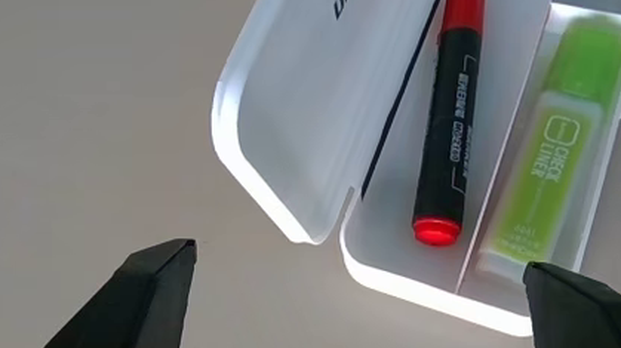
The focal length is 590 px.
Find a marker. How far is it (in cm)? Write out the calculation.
Location: (449, 114)
Edge pixels: (430, 108), (473, 113)
Size in the image = sqrt((473 - 430)**2 + (113 - 108)**2) = 43 px
Actual size ~ 1.7 cm
Depth = focal length * actual size / size in the image = 590 * 1.7 / 43 = 23.3 cm
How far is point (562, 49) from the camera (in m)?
0.23
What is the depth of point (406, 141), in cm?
23.7
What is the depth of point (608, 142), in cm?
21.9
